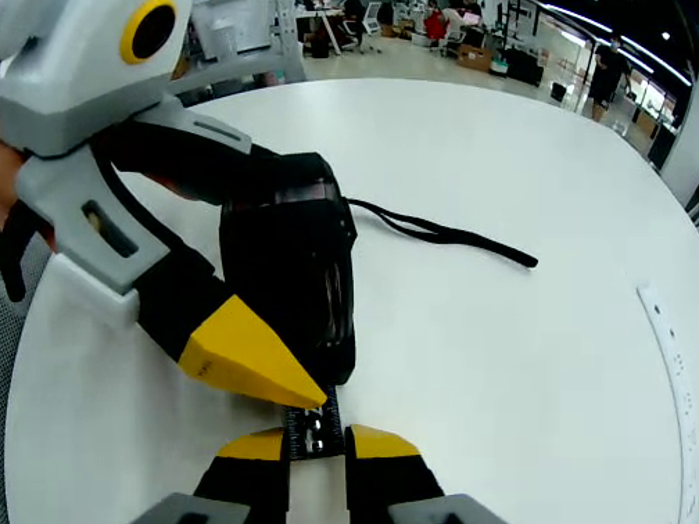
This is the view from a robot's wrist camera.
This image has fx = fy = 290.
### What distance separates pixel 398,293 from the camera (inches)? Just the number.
6.5

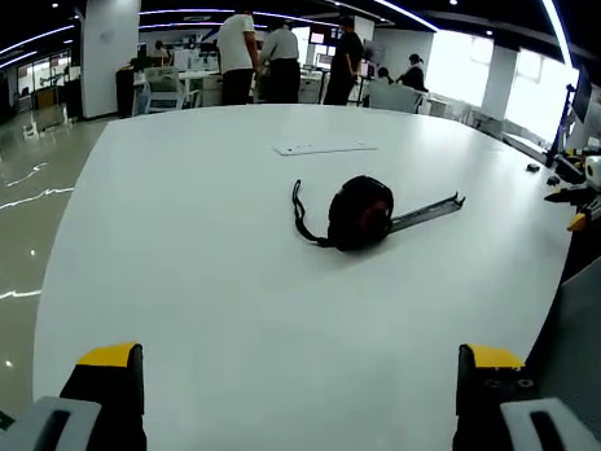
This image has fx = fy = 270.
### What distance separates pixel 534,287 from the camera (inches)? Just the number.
11.9

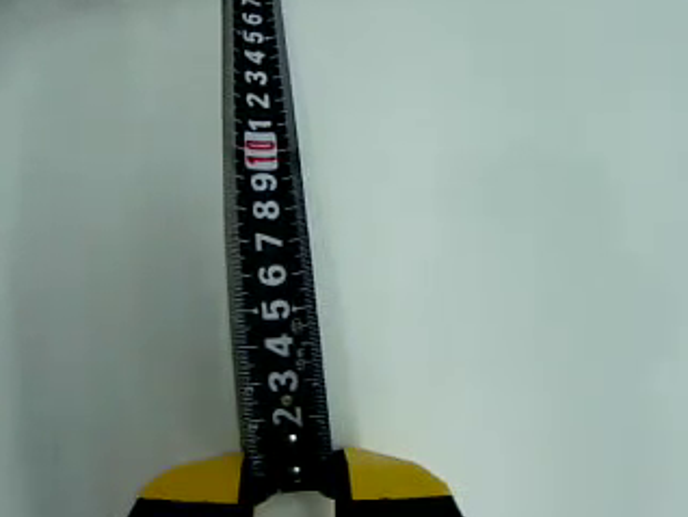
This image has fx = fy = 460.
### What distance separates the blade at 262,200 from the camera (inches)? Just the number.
5.0

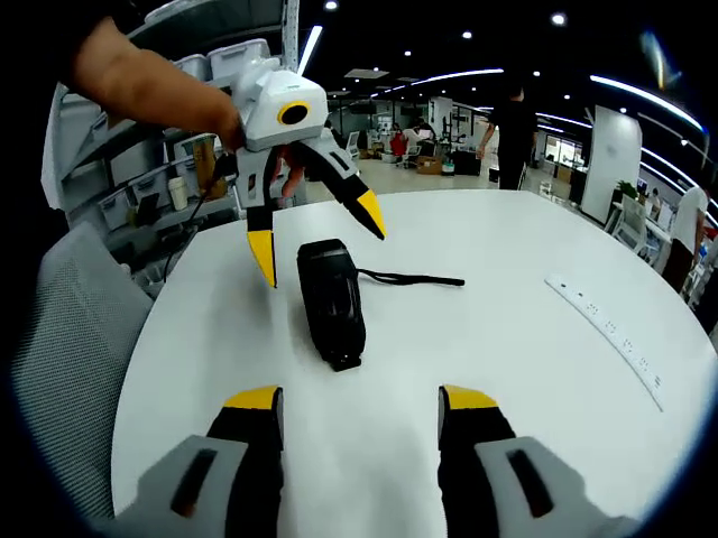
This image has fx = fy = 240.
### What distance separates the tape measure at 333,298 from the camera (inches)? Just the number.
6.8

